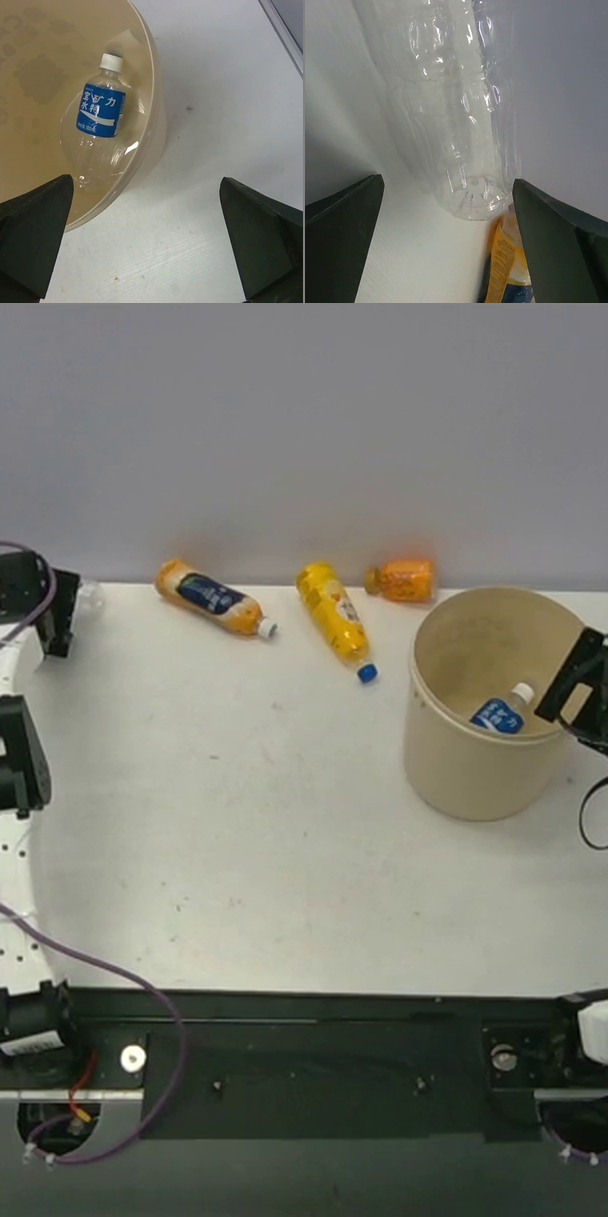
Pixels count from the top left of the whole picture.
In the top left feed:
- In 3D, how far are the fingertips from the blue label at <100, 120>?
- Around 0.216m
